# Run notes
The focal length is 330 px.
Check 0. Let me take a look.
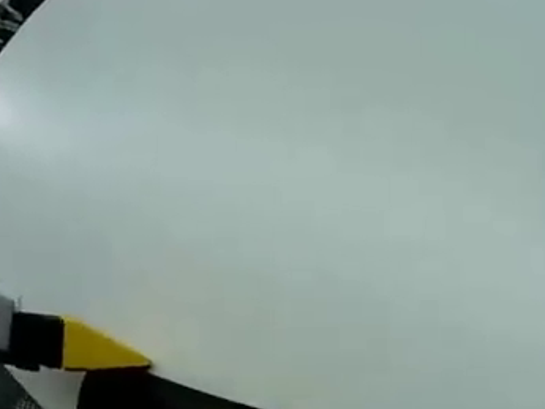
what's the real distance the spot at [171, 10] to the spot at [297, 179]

about 9.4 in

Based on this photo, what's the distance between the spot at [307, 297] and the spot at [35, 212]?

about 8.6 in

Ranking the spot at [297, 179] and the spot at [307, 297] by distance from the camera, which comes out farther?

the spot at [297, 179]

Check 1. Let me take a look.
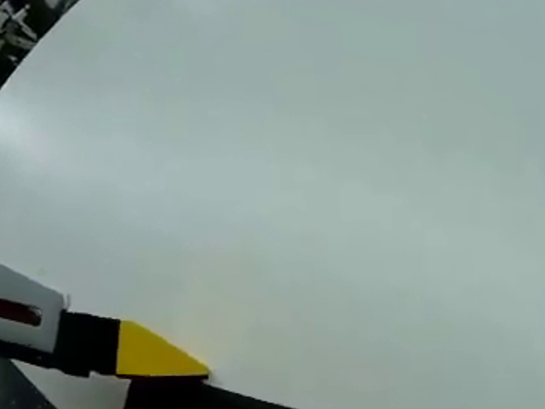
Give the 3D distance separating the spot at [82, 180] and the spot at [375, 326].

about 9.0 in

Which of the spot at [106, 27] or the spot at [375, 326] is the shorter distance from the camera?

the spot at [375, 326]

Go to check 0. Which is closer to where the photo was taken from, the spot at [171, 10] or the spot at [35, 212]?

the spot at [35, 212]

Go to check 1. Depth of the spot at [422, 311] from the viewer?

about 5.0 in

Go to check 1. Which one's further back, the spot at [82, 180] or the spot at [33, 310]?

the spot at [82, 180]

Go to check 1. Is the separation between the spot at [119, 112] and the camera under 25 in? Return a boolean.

true

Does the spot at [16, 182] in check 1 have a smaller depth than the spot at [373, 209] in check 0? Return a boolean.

false

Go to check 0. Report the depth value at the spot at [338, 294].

about 5.4 in

